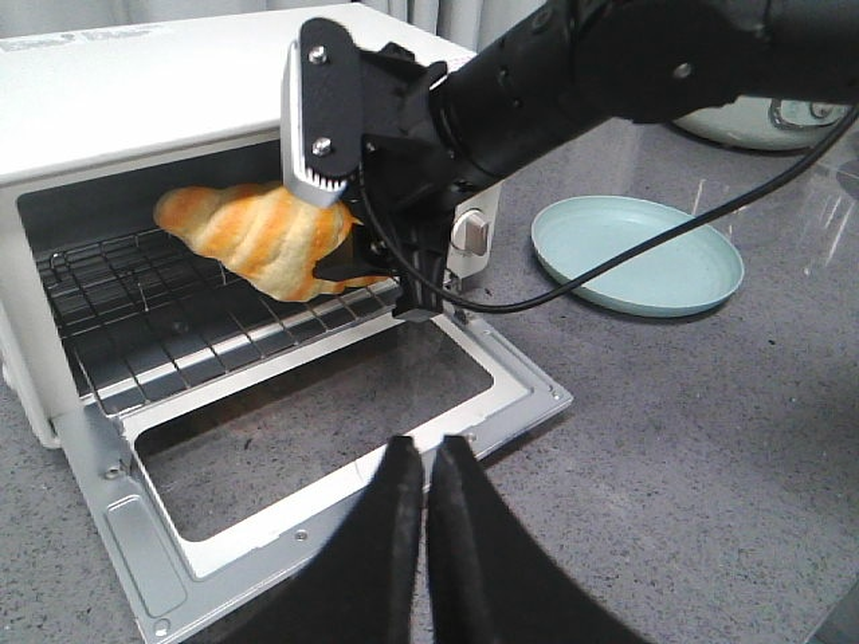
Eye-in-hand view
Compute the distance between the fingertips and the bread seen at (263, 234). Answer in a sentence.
The bread seen at (263, 234) is 291 mm away.

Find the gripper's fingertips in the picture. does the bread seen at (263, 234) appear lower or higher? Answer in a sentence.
In the picture, the bread seen at (263, 234) appears higher than the gripper's fingertips.

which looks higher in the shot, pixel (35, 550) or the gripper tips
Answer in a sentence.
The gripper tips are higher in the shot.

